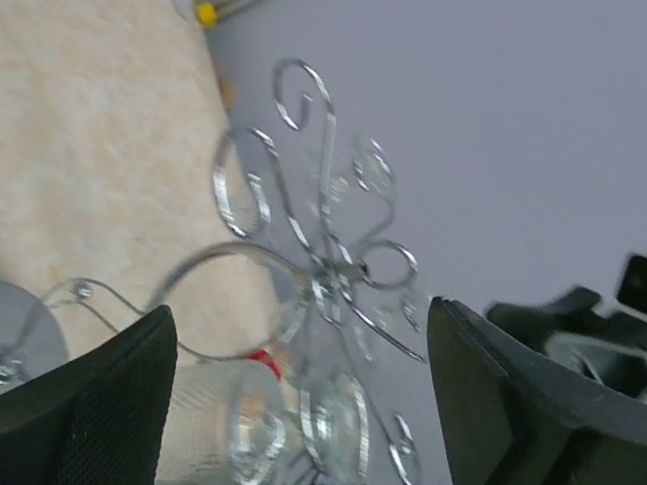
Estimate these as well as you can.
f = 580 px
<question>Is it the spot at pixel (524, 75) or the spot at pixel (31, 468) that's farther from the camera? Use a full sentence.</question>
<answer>Comparing how far the spot at pixel (524, 75) and the spot at pixel (31, 468) are from the camera, the farther is the spot at pixel (524, 75).</answer>
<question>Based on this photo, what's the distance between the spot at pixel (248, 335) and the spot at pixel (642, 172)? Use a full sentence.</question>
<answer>The vector from the spot at pixel (248, 335) to the spot at pixel (642, 172) has a length of 59.1 centimeters.</answer>
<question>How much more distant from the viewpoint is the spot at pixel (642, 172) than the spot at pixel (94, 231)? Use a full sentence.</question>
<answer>The spot at pixel (642, 172) sits deeper in the scene than the spot at pixel (94, 231), by 17.9 centimeters.</answer>
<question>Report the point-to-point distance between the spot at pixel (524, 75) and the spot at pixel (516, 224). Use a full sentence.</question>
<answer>Going straight from the spot at pixel (524, 75) to the spot at pixel (516, 224) covers 21.7 centimeters.</answer>
